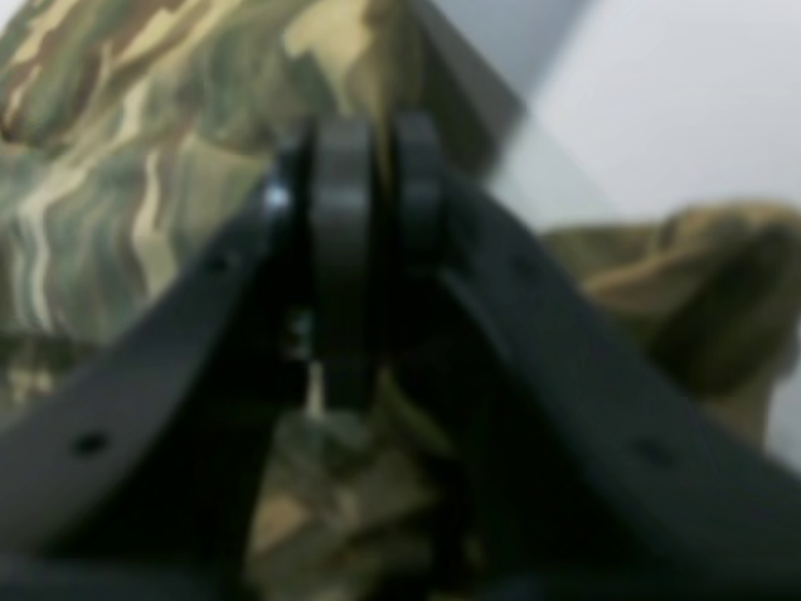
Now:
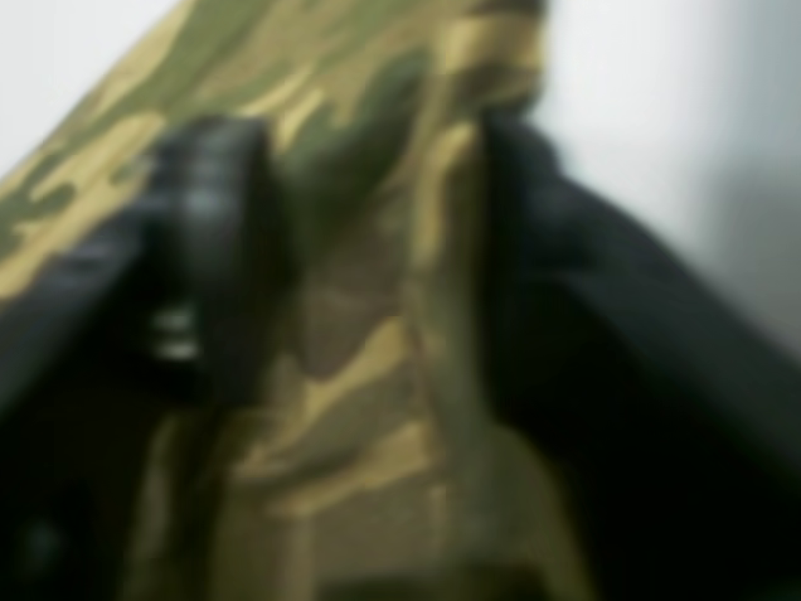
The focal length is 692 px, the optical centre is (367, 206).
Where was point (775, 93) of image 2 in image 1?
out of view
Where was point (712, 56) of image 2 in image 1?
out of view
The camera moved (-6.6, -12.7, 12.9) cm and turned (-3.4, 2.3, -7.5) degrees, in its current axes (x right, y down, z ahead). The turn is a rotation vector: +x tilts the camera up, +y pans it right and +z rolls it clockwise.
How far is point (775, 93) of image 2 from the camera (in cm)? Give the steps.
Same point in image 1: out of view, so can't triangulate
Depth by eye ≈ 10.0 cm
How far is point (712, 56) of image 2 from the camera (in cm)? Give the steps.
Same point in image 1: out of view, so can't triangulate
Depth by eye ≈ 10.5 cm
